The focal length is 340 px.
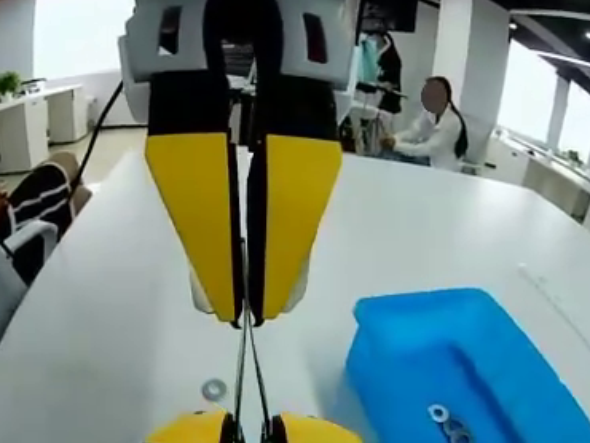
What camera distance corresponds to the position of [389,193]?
0.566 meters

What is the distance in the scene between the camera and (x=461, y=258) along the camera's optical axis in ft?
1.287

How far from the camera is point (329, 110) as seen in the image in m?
0.094

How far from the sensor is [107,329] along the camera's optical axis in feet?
0.676

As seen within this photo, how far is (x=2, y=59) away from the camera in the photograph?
3.011m

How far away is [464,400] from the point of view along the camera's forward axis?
19.2 centimetres

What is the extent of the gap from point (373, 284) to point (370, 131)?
2.166m

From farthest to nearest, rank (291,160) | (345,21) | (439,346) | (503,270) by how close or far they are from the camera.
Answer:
(503,270), (439,346), (345,21), (291,160)

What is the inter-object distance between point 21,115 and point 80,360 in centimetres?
341.5

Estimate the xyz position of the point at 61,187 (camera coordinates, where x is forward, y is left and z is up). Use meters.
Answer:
(0.799, 0.661, 0.119)

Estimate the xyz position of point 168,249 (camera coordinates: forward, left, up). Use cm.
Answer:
(31.4, 12.4, -2.6)

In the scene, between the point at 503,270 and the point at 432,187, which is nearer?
the point at 503,270

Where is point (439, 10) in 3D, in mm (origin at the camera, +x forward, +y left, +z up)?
(3881, -2160, 3108)

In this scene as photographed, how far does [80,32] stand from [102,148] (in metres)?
1.937

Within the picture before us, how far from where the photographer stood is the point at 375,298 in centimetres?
20.1

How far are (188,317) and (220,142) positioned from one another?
7.37 inches

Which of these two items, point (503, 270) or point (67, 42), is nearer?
point (503, 270)

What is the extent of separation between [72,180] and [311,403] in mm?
1013

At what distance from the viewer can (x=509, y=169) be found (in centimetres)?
274.3

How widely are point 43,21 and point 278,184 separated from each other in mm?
5345

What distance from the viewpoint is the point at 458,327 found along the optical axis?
23.8 cm

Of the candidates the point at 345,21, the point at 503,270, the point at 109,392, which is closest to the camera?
the point at 345,21
